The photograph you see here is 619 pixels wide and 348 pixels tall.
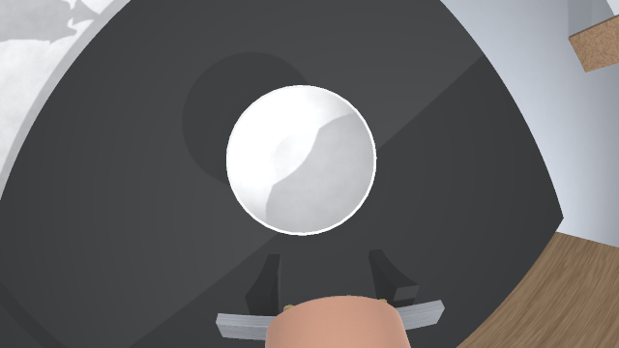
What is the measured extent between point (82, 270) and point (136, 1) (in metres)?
0.480

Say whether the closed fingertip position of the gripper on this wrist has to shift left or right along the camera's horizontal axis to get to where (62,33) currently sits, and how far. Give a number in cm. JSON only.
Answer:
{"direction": "left", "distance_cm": 49.9}

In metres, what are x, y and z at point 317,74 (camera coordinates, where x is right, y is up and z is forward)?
(0.011, 0.131, 0.319)

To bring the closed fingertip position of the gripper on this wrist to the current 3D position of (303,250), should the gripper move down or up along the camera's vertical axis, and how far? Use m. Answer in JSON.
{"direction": "down", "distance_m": 0.054}

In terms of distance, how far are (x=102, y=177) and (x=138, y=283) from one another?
0.567 ft

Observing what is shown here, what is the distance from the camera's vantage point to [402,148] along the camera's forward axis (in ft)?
1.074

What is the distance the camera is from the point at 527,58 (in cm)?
99.2

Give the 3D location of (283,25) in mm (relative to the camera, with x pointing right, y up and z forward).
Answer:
(-37, 206, 315)

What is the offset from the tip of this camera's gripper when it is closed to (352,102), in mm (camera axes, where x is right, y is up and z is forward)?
(47, 139, 185)

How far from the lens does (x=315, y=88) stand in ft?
0.905

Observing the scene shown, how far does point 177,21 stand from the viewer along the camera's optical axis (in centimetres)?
30.6

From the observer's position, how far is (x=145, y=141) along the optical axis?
31.0 centimetres

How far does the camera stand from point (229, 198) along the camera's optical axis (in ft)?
1.045

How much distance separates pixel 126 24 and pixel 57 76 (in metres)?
0.268

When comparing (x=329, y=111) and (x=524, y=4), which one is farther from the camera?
(x=524, y=4)

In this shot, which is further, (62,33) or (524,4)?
(524,4)

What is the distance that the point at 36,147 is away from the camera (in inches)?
11.63

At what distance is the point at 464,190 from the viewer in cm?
33.4

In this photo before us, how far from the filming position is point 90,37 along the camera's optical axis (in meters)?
0.356

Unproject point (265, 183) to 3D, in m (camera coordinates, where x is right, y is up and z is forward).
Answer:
(-0.054, -0.011, 0.312)

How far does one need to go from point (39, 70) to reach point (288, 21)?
21.13 inches

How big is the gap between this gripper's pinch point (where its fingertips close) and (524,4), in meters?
2.000

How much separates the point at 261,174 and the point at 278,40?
7.17 inches

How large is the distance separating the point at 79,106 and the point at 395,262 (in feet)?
1.847

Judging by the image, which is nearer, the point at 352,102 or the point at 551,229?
the point at 352,102
